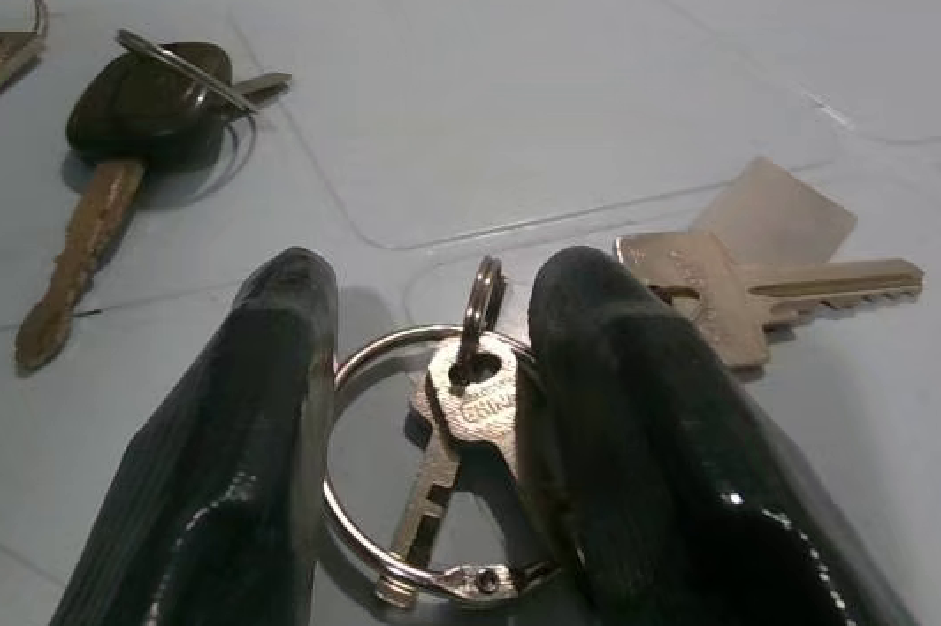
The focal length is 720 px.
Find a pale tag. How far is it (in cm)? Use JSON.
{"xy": [775, 214], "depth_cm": 13.1}
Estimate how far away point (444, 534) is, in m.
0.092
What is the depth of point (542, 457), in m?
0.095
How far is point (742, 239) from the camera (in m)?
0.128
